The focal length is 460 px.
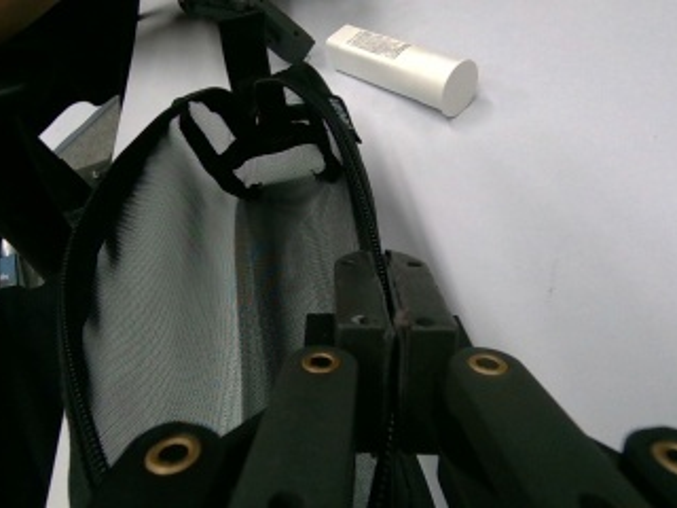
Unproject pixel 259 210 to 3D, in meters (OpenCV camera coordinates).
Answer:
(-0.036, -0.020, 0.208)

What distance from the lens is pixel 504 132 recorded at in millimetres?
215

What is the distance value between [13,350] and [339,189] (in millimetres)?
259

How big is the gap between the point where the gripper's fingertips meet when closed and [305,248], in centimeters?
8.6

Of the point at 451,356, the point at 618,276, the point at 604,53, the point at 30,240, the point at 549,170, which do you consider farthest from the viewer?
the point at 30,240

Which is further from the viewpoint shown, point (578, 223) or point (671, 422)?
point (578, 223)

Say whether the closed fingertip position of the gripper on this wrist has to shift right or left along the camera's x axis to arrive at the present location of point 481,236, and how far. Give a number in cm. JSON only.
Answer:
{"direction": "right", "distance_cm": 5.1}

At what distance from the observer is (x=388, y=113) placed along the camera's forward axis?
0.24 m

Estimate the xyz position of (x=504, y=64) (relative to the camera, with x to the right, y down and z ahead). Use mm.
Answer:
(86, -99, 240)

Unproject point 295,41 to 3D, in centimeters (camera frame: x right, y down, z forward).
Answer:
(-2.5, -12.3, 26.4)

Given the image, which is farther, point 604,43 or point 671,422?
point 604,43

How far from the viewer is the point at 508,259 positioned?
0.585 feet

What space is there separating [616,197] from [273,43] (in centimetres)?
20.2

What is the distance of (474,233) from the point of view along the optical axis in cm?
18.8

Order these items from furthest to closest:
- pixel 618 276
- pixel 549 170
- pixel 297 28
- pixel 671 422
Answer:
pixel 297 28 > pixel 549 170 > pixel 618 276 > pixel 671 422

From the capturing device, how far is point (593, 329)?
0.514ft

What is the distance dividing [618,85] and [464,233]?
10.8 centimetres

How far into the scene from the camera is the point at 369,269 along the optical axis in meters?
0.10

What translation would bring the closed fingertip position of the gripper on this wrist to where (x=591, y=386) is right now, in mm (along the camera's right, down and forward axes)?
(73, 36, 35)

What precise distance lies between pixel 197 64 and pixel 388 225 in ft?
0.67

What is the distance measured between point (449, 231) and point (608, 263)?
0.192ft

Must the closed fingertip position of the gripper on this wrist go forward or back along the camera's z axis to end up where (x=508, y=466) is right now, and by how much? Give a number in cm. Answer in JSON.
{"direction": "back", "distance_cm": 6.1}

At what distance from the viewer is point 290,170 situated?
21.4 cm

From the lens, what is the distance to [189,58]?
32.4 centimetres

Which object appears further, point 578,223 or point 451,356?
point 578,223

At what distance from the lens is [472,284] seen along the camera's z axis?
176mm

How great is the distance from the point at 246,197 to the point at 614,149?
161 millimetres
